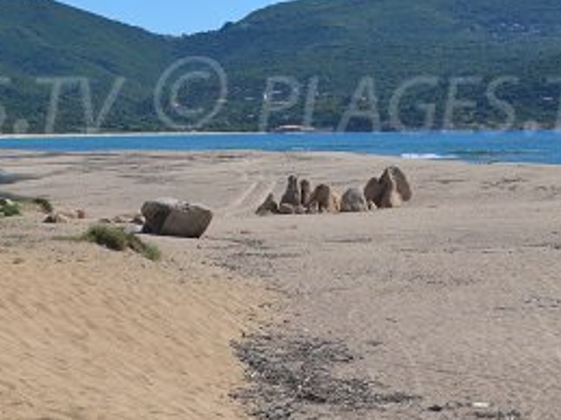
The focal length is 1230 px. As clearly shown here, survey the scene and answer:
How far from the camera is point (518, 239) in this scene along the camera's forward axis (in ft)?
90.5

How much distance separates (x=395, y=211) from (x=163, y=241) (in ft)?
40.7

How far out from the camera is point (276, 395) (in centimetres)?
1262

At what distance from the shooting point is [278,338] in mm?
16085

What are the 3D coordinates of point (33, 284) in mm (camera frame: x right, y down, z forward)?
(-3343, 1011, 16681)

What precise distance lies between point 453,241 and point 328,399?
51.8 feet

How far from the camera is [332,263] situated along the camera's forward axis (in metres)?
24.3

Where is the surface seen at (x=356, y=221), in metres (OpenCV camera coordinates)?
(2.10, 0.33, 34.21)

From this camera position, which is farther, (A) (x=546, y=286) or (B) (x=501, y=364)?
(A) (x=546, y=286)

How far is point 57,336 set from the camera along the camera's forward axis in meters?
14.0

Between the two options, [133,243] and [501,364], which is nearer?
[501,364]

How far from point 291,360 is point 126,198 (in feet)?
108

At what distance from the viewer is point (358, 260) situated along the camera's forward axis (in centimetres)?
2446

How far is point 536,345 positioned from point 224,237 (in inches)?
606

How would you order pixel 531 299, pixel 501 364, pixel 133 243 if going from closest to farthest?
1. pixel 501 364
2. pixel 531 299
3. pixel 133 243

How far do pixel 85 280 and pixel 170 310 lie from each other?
5.60 ft

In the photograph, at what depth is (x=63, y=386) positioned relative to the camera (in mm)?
10840

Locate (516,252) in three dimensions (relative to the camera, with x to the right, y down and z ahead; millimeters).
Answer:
(4749, 844, 24989)

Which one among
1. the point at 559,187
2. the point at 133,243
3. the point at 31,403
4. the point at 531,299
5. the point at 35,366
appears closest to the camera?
the point at 31,403

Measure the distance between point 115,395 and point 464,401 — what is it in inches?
138

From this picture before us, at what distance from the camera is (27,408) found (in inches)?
377

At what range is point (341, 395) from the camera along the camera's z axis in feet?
41.2

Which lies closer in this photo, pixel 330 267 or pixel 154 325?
pixel 154 325
